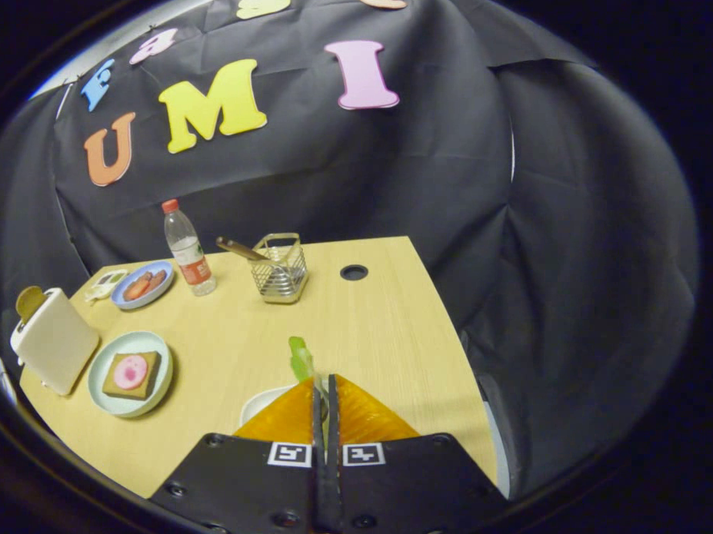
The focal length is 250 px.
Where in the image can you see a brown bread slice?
[131,373]

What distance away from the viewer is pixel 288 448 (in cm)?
6.1

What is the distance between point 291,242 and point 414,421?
69.2cm

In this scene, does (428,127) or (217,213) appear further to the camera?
(217,213)

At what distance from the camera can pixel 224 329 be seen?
15.09 inches

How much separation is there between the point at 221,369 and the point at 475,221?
2.630ft

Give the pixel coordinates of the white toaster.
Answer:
(57, 340)

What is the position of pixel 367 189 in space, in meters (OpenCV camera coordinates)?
(0.036, -0.267, 0.714)

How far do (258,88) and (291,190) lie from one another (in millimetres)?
406

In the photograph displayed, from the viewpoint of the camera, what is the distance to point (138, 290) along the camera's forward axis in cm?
44.8

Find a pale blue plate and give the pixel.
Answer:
(103, 361)

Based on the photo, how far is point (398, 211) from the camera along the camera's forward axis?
0.76 m

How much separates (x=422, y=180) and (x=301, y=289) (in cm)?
52.1

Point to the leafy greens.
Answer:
(300, 359)

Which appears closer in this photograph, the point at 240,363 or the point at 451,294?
the point at 240,363

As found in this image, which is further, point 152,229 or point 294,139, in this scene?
point 152,229

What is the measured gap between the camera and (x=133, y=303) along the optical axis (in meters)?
0.40

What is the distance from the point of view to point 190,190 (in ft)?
2.11

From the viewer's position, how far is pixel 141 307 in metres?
0.43

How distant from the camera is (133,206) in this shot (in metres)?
0.62

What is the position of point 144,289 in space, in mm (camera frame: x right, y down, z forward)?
(-545, 67, 465)

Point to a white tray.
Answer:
[262,404]
